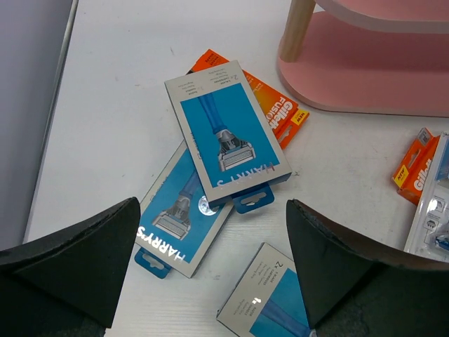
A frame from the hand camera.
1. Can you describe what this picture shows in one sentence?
A gripper's two dark fingers reach over a white surface holding several boxed razors, some orange packages and part of a pink stand.
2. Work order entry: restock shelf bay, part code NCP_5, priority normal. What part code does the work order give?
NCP_5
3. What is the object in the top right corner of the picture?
It is part of a pink tiered stand with a light wooden post.
4. Exercise: find the lateral displacement from the fingertips to the orange card at (279, 109).
8.6 centimetres to the right.
